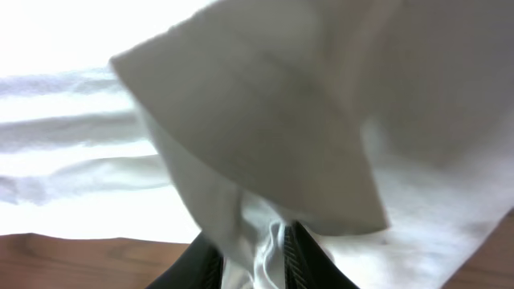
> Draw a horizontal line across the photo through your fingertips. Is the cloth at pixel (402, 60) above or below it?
above
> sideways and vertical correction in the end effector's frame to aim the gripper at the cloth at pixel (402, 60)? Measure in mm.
right 55 millimeters, up 59 millimeters
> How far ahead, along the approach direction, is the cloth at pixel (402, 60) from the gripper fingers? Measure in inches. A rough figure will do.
1 inch
